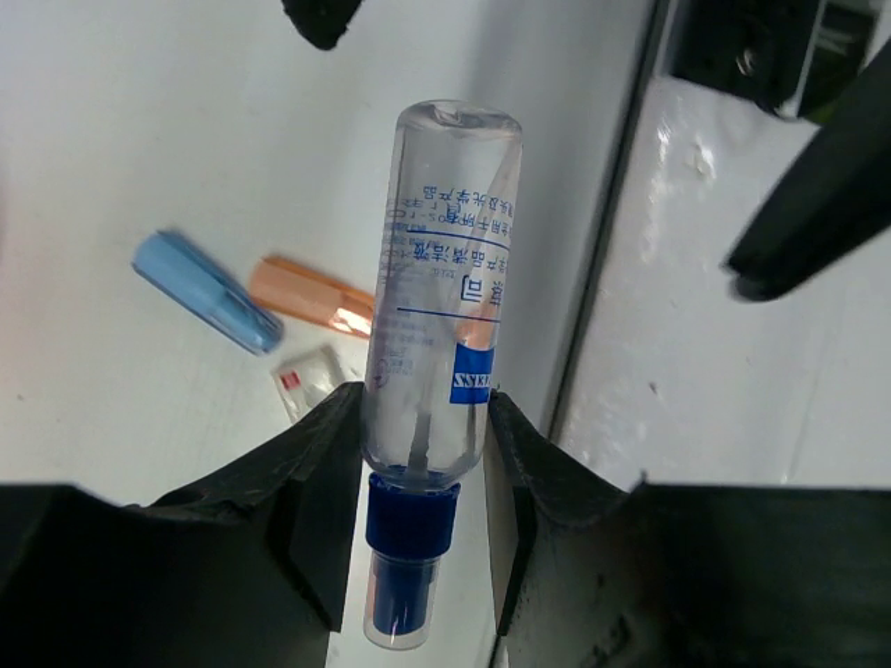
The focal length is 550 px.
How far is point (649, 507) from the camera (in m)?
0.04
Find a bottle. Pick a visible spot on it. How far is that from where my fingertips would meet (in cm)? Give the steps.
Where the fingertips would meet: pixel (423, 400), depth ≈ 14.9 cm
Bottle: pixel (455, 153), depth ≈ 12.1 cm
Forward = object depth − fingertip depth = 12.1 − 14.9 = -2.8 cm
Right of the fingertips ≈ 0.8 cm
Down from the fingertips ≈ -5.8 cm
Distance = √(forward² + right² + down²) = √((-2.8)² + 0.8² + (-5.8)²) = 6.5 cm
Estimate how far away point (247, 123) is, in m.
0.29
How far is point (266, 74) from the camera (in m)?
0.29
